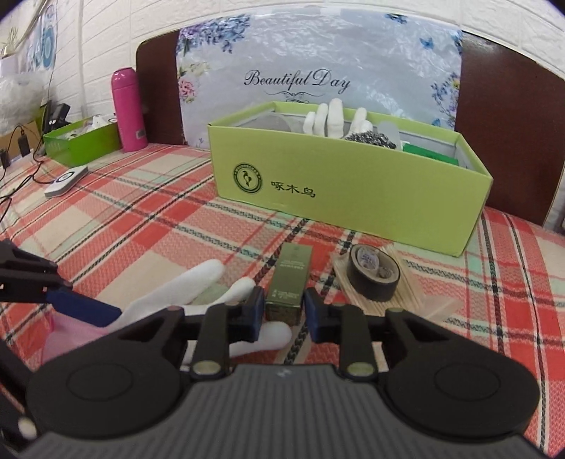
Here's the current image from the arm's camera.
Could you tell me how far apart the spot at pixel (434, 296) and the spot at pixel (204, 86) really are? Round it.
47 centimetres

How far does the spot at pixel (202, 232) lie from the point of view of this shot? Round it.
25 centimetres

From the camera's point of view, which is nearer: the spot at pixel (154, 421) or the spot at pixel (434, 296)?
The spot at pixel (154, 421)

distance from camera to the spot at pixel (359, 123)? Round it.
30 centimetres

